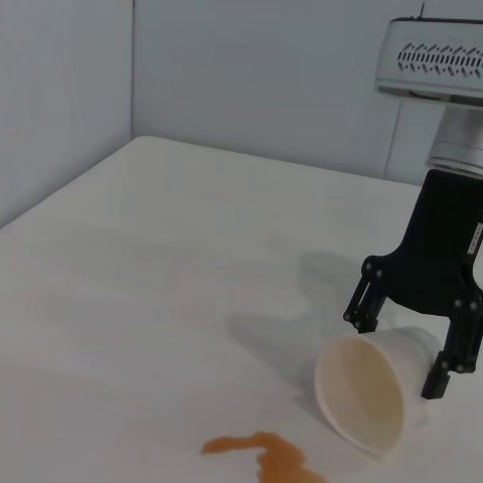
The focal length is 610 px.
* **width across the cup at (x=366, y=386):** 7.6 centimeters
